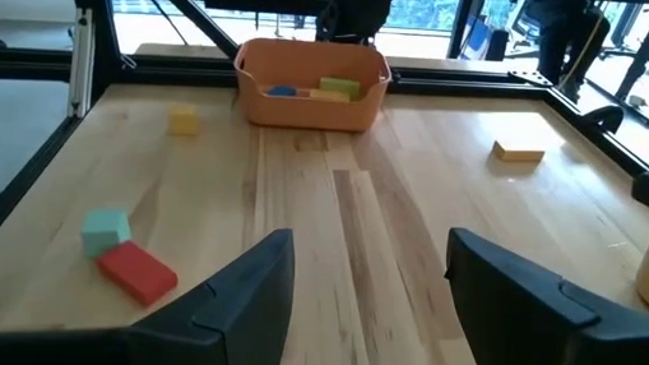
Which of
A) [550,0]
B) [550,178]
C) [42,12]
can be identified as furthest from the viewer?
[42,12]

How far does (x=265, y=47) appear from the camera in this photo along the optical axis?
2.004 feet

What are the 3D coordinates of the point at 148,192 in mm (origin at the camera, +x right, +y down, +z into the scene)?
(-184, 10, 438)

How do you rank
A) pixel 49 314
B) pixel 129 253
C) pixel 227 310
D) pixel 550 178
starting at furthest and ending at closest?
pixel 550 178 → pixel 129 253 → pixel 49 314 → pixel 227 310

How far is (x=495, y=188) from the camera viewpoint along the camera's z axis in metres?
0.498

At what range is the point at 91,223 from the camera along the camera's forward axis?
351 millimetres

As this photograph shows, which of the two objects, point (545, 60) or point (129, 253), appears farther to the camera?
point (545, 60)

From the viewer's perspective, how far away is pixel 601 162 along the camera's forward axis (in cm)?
56.9

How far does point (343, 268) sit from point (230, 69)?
44.0 cm

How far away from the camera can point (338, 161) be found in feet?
1.691

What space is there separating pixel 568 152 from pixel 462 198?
229 millimetres

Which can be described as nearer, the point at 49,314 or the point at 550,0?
the point at 49,314

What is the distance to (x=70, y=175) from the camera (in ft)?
1.472

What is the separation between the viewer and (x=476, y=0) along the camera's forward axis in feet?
8.417

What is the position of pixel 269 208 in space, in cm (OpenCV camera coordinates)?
(-5.6, 2.7, 43.4)

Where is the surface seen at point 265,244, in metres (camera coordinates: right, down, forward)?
(-0.013, 0.014, 0.096)

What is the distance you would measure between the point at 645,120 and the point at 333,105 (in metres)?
3.093

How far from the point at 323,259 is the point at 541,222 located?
0.252 meters

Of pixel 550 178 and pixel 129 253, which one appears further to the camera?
pixel 550 178

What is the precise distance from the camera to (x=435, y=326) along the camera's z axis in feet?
1.098

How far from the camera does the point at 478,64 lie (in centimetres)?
81.4

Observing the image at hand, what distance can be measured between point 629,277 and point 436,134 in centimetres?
28.9

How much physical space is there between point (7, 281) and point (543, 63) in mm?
2857
